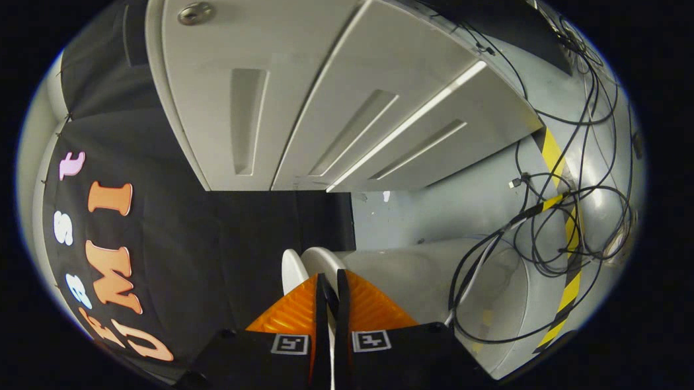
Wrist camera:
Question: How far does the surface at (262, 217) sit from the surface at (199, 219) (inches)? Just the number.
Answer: 10.4

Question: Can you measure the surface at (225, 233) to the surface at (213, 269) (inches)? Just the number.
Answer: 7.1

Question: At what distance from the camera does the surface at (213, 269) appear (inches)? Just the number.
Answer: 27.0

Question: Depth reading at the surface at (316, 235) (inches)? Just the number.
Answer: 36.5

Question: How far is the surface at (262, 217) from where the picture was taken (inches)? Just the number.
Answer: 32.8

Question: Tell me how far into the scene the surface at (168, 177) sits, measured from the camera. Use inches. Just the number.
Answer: 27.0

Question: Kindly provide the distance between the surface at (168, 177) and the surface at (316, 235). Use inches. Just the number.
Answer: 28.4

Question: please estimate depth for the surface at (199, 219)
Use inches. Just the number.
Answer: 28.0

